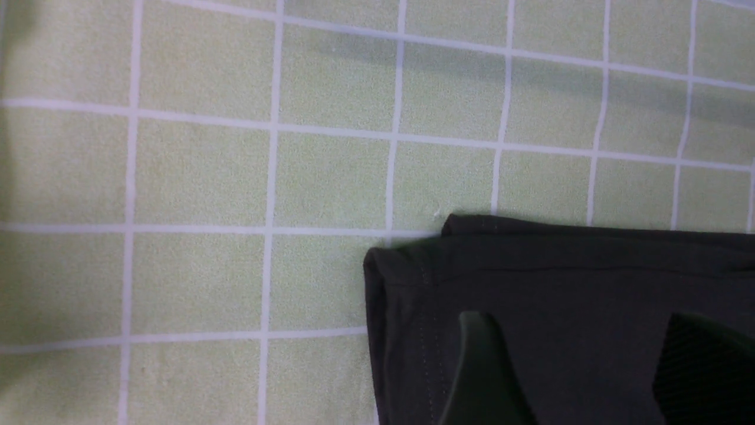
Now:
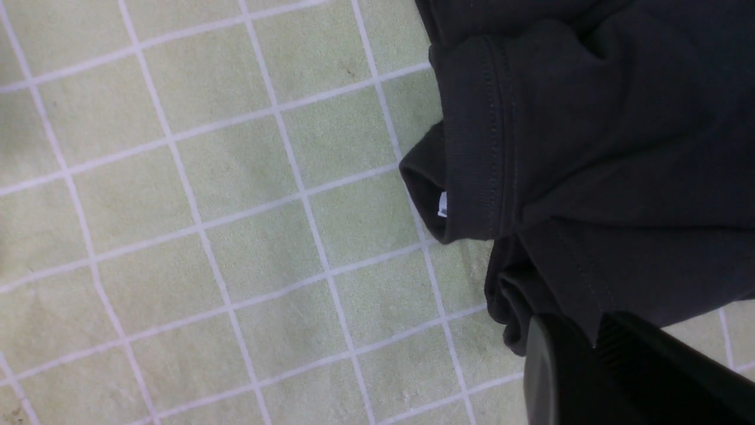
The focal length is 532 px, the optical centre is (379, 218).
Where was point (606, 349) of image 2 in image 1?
on the gripper
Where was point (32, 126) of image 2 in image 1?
[106, 390]
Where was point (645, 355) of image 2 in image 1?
on the gripper
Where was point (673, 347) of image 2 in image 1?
on the gripper
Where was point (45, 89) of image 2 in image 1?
[141, 353]
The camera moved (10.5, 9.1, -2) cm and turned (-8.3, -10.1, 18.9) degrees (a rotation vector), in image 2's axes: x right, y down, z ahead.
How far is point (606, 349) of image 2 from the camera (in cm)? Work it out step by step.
In image 1: it moves with the camera, so can't triangulate
Estimated depth ≈ 10.4 cm
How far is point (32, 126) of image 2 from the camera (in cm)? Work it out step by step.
In image 1: (106, 390)
Lens distortion: small
With the camera's turn undone = (106, 390) rotated by (8.3, 10.1, -18.9) degrees = (273, 357)
Shift in x = 273 - 32 = 241 px
Pixels from centre = 273 - 379 = -106 px
Depth = (focal length * move right - pixels from centre * move ahead) / shift = (532 * 10.5 - (-106) * (-2)) / 241 = (5586 - 212) / 241 = 5374 / 241 = 22.3 cm
